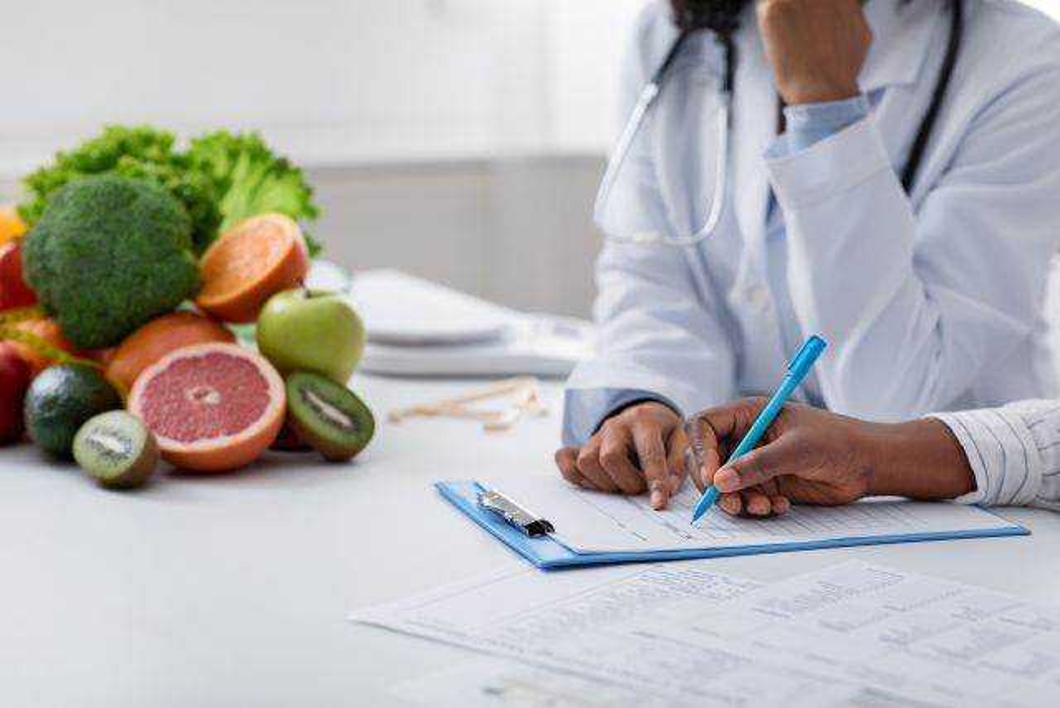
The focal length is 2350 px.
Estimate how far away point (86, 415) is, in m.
1.610
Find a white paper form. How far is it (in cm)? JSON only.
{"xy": [716, 526], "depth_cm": 140.6}
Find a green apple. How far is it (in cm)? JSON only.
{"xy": [312, 334], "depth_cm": 164.4}
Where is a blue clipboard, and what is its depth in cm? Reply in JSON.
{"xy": [573, 559], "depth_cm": 133.1}
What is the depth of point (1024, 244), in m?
1.670
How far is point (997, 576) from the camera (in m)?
1.330
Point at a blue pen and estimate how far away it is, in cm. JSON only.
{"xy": [769, 412], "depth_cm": 142.4}
